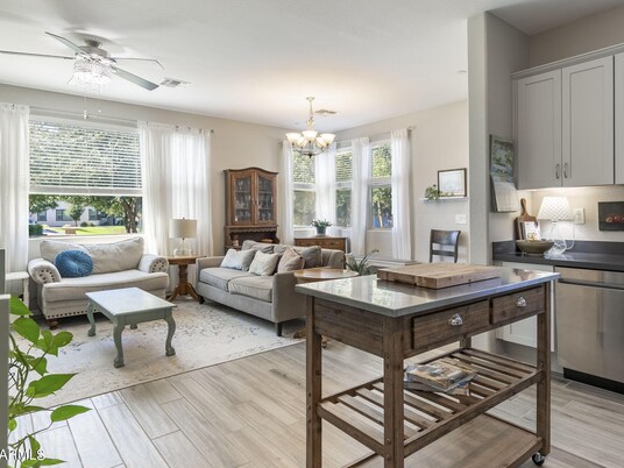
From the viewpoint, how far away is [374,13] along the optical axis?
9.89 feet

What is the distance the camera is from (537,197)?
3252mm

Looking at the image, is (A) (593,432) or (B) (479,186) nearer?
(A) (593,432)

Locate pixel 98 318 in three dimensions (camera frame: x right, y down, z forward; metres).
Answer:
(-2.52, 1.00, 4.86)

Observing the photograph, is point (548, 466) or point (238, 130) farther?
point (238, 130)

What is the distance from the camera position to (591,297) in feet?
8.14

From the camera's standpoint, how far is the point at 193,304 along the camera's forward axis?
17.9 ft

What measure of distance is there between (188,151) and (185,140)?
0.17 metres

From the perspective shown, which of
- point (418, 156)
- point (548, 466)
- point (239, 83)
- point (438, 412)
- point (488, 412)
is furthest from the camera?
point (418, 156)

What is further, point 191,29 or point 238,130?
point 238,130

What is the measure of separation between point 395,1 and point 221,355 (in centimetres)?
312

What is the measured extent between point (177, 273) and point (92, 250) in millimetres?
1157

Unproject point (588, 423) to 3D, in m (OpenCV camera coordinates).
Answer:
(1.56, 1.07, 2.17)

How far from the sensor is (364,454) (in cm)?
199

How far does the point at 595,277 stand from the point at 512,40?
1.99 m

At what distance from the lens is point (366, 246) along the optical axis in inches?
268

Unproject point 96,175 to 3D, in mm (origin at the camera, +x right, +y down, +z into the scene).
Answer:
(-2875, -788, 5455)

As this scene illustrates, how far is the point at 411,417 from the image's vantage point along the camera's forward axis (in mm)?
1533

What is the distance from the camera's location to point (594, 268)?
8.07ft

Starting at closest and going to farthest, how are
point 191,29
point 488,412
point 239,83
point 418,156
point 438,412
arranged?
1. point 438,412
2. point 488,412
3. point 191,29
4. point 239,83
5. point 418,156

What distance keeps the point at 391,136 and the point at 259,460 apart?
523cm

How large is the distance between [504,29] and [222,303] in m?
4.02

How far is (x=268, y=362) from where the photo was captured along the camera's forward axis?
3.28 metres
